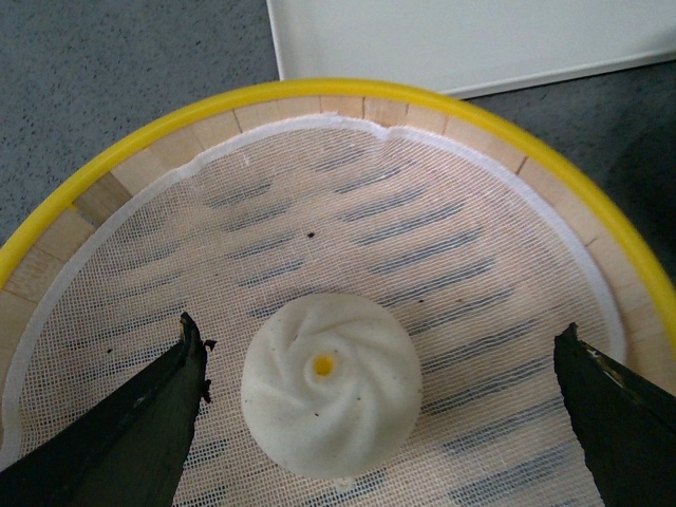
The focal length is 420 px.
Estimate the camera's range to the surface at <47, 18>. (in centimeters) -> 29.8 cm
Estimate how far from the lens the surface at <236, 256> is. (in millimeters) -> 173 mm
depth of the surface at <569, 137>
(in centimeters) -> 22.2 cm
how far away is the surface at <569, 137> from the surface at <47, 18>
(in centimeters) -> 35.6 cm
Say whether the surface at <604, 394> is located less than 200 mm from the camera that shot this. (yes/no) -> yes
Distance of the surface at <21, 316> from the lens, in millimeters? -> 145 mm
